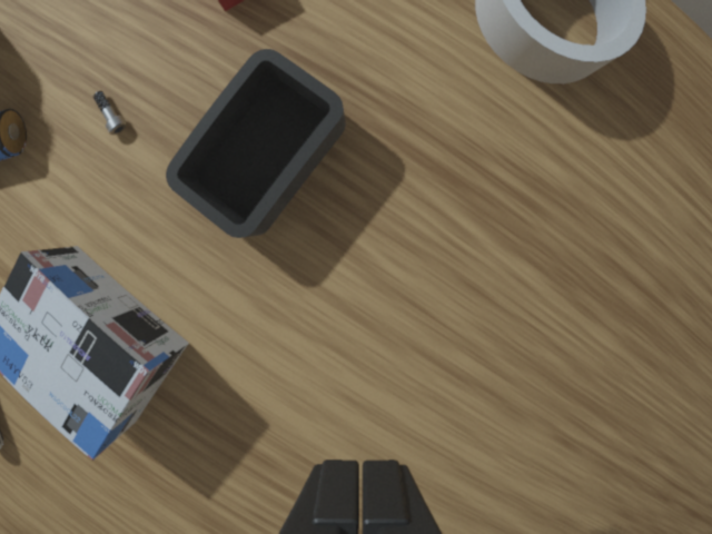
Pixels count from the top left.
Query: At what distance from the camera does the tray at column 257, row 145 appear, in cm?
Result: Estimated at 27.6 cm.
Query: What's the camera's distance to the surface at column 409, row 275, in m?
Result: About 0.285 m.
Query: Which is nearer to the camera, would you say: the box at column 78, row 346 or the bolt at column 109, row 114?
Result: Pretty sure it's the box.
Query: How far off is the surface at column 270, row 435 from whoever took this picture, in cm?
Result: Close to 29.5 cm.
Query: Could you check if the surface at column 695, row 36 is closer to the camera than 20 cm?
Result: nope
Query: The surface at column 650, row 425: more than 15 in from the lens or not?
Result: nope
